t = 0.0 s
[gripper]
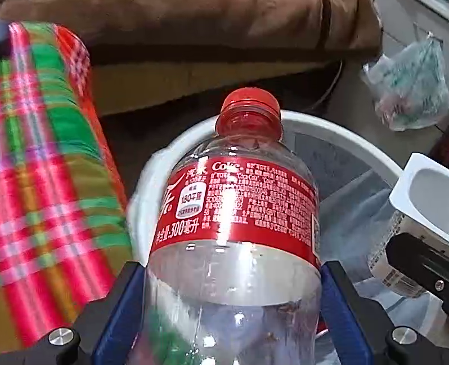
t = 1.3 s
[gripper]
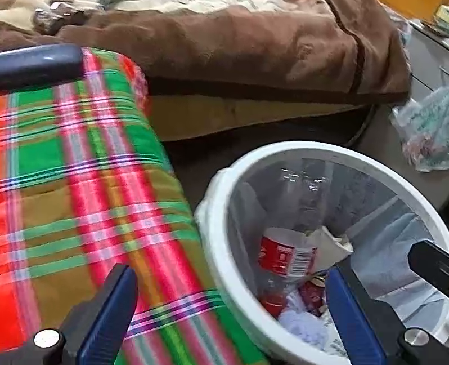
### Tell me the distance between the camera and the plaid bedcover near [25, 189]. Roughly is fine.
approximately 242 mm

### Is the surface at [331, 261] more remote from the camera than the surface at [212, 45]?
no

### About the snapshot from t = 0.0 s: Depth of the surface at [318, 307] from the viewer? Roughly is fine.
approximately 105 mm

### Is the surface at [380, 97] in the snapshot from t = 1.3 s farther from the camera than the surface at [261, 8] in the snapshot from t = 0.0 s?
yes

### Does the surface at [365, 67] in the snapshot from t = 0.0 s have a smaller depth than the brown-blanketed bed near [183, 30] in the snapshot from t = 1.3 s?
no

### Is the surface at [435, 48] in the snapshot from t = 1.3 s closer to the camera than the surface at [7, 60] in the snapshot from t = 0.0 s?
no

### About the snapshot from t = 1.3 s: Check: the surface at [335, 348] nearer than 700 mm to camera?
yes

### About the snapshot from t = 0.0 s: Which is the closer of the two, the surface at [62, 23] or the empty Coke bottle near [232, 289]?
the empty Coke bottle near [232, 289]

